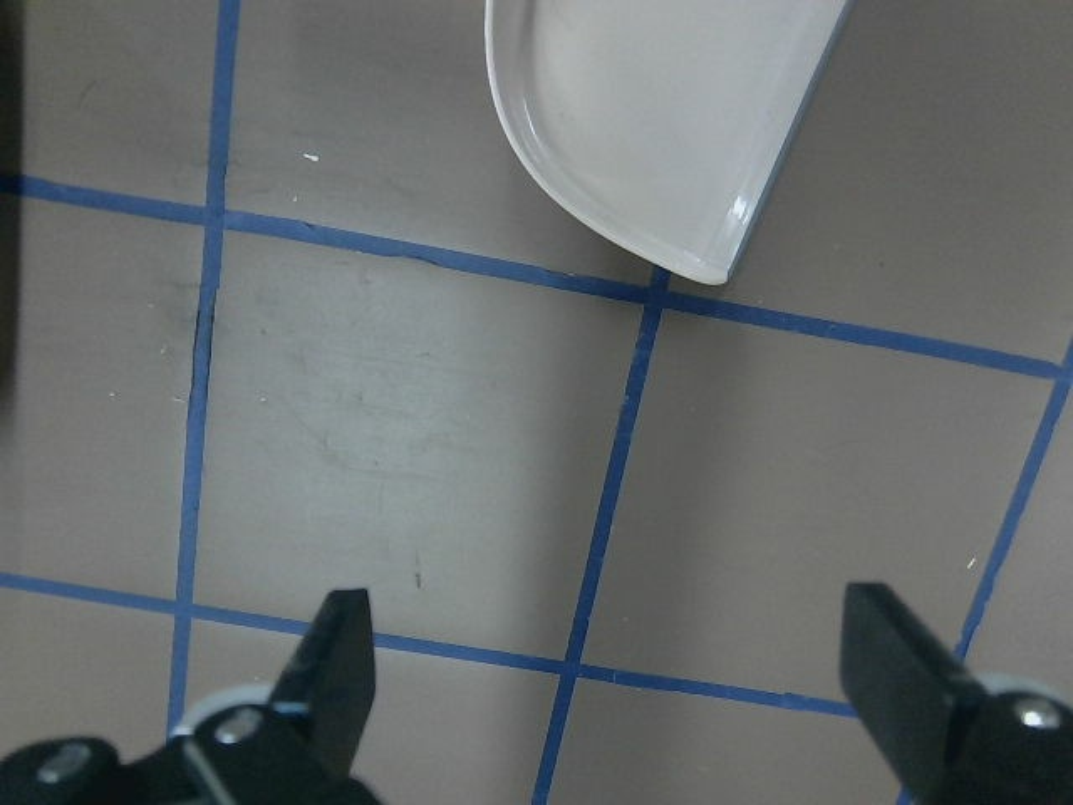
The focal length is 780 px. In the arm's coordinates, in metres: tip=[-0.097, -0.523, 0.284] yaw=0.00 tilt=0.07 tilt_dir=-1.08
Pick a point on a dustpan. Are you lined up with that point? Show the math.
Dustpan: at (656, 119)
Spot straight below the gripper: (565, 337)
Gap right in the picture ≈ 0.047 m
Gap up in the picture ≈ 0.112 m
Picture right, in the arm's axes = (cos(yaw), sin(yaw)) = (cos(0.00), sin(0.00)) = (1.000, 0.000)
Picture up, in the arm's axes = (-sin(yaw), cos(yaw)) = (0.000, 1.000)
Move = gap right × picture right + gap up × picture up = 0.047 × (1.000, 0.000) + 0.112 × (0.000, 1.000) = (0.047, 0.112) m
New position = tip + move = (-0.097, -0.523) + (0.047, 0.112) = (-0.050, -0.411) m
Length of the move = √(0.047² + 0.112²) = 0.121 m
Lined up (within 0.02 m)? 0.121 ≥ 0.02, so no
